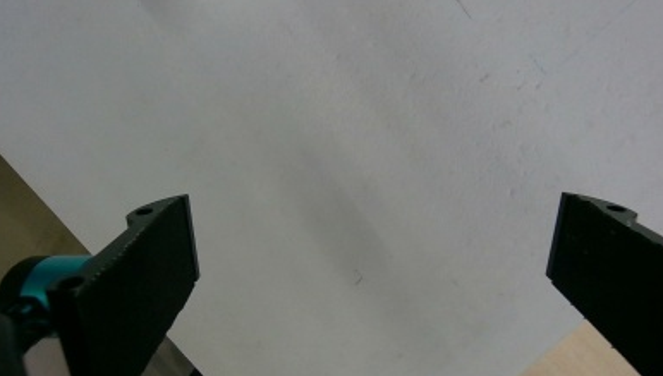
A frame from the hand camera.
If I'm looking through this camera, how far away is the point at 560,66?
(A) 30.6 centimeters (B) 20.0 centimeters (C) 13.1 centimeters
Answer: B
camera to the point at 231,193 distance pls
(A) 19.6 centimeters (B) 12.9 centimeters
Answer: A
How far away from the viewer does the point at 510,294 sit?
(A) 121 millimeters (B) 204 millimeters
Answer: B
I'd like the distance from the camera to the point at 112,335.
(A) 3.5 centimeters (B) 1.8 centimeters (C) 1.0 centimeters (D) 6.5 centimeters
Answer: D
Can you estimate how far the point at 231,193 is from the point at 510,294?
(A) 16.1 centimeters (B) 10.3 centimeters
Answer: A
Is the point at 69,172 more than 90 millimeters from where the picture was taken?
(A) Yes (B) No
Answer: A
